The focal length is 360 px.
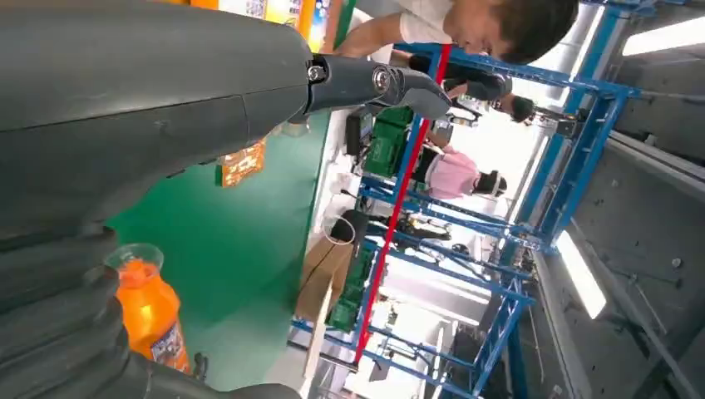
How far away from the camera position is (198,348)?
2.134 feet

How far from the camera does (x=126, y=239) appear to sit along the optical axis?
16.53 inches
